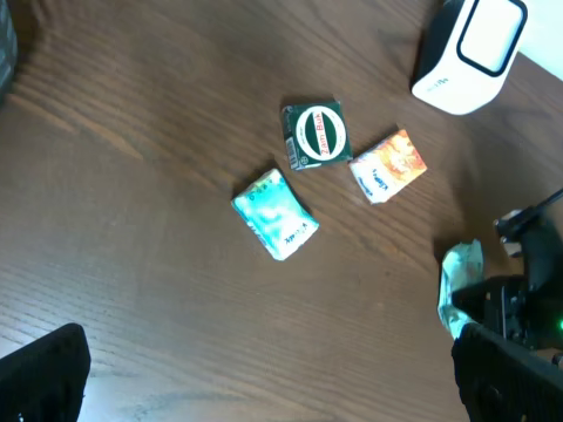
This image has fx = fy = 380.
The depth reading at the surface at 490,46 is 42.7 cm.
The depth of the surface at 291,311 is 39.3 cm.
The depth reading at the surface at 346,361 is 41.0 cm.
